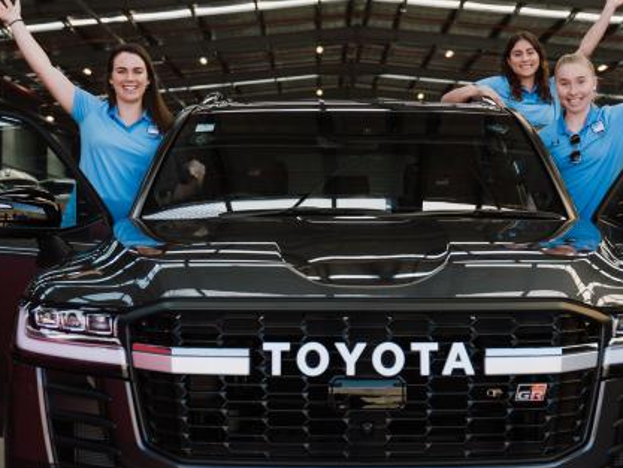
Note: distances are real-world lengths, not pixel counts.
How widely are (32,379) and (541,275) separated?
1.14 m

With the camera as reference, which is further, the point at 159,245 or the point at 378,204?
the point at 378,204

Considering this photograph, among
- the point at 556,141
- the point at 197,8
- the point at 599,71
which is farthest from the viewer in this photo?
the point at 599,71

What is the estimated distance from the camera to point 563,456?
203 cm

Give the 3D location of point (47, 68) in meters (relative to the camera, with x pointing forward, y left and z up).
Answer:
(4.06, 1.08, 0.68)

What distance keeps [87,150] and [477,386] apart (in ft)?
7.52

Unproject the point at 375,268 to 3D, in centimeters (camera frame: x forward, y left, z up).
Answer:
(214, -14, -8)

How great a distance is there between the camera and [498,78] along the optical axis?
4388mm

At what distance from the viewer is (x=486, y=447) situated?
2.04 meters

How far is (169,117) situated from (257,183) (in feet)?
3.56

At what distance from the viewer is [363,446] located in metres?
2.02

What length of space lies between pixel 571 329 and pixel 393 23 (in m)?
22.3

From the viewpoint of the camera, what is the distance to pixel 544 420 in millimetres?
2045

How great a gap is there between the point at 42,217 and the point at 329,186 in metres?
0.84

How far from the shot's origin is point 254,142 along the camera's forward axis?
3.17 m

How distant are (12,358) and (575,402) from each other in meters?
1.25

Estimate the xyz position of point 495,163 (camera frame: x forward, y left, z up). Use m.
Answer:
(3.14, -0.59, 0.23)

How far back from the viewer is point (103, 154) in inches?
150

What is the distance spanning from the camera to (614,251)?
8.11 ft

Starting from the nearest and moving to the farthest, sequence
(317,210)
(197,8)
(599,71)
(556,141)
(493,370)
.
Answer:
(493,370), (317,210), (556,141), (197,8), (599,71)

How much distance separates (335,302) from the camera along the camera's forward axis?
2.02 m

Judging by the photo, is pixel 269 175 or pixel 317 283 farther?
pixel 269 175

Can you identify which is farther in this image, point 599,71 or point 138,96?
point 599,71
